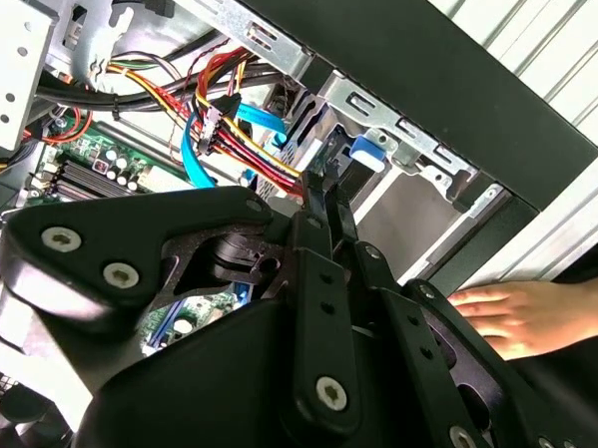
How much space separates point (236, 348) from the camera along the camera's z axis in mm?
73

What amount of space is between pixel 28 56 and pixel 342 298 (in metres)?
0.15

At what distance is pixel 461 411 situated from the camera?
0.07 m

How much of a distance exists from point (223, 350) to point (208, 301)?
1.164 feet

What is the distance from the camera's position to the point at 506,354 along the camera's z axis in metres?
0.43

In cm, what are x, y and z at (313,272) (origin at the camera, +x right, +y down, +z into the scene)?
(0.3, 1.1, 9.3)

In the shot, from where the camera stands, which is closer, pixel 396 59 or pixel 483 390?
pixel 483 390

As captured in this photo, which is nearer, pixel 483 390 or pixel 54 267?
pixel 54 267

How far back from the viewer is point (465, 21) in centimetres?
30.4

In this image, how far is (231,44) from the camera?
0.28 meters

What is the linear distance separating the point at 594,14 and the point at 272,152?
27.6 centimetres

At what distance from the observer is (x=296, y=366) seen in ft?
0.22

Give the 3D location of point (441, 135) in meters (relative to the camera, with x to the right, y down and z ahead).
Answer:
(0.059, -0.037, 0.164)

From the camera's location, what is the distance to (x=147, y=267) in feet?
0.24

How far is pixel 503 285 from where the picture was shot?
44.4cm

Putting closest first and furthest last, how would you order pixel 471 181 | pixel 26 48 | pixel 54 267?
pixel 54 267 < pixel 26 48 < pixel 471 181

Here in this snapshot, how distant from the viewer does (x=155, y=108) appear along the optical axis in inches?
10.67

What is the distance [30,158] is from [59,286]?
1.053 feet

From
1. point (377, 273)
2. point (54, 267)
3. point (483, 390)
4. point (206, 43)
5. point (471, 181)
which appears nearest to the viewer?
point (54, 267)

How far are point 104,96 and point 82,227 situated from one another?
0.22 metres

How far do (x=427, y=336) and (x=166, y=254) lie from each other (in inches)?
2.46

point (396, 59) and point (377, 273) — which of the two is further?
point (396, 59)

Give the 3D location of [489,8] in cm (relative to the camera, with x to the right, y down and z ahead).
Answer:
(14.5, -16.4, 30.1)
